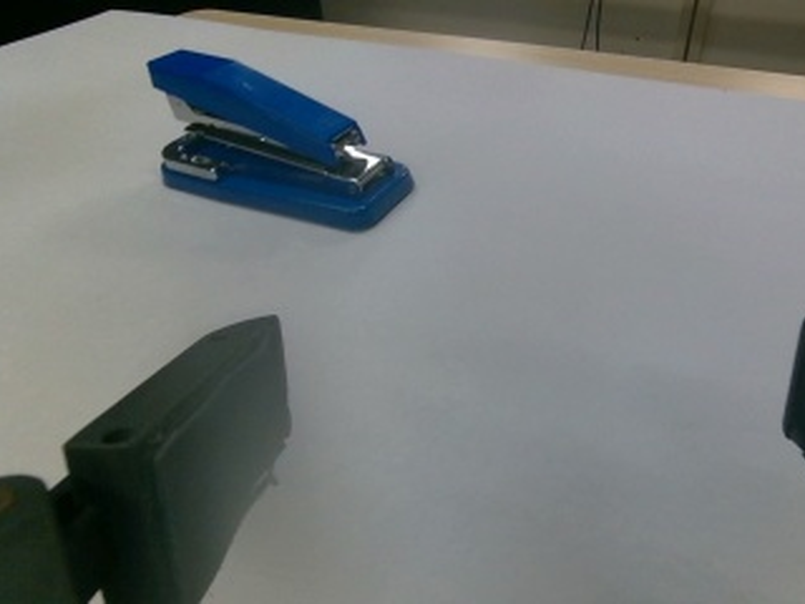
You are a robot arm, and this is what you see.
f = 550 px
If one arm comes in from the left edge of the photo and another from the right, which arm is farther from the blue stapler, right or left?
right

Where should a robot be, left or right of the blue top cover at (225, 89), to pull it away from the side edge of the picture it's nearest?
right

